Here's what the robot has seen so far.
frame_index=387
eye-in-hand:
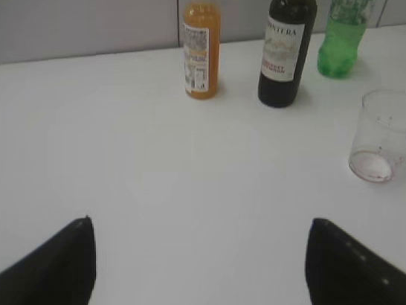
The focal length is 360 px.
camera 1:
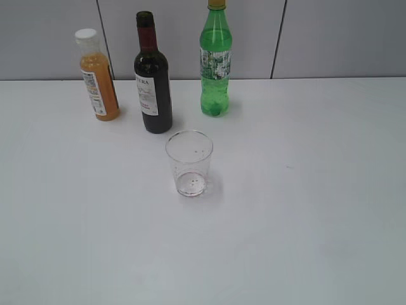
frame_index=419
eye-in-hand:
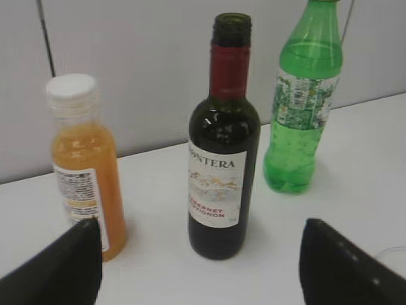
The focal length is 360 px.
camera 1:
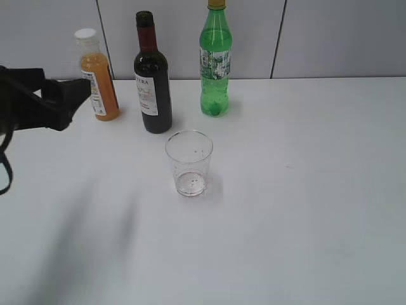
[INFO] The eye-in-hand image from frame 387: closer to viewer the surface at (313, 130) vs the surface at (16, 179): The surface at (16, 179).
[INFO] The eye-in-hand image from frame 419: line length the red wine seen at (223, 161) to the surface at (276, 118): 0.134 metres.
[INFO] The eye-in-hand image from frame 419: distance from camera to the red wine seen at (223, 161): 0.257 metres.
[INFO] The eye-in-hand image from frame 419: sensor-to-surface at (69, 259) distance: 0.093 metres.
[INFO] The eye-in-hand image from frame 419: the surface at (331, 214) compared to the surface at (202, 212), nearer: The surface at (202, 212).
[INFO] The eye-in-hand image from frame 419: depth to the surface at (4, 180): 0.397 metres.
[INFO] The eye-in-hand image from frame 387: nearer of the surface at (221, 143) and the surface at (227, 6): The surface at (221, 143).
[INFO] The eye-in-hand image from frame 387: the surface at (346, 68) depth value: 0.600 metres.
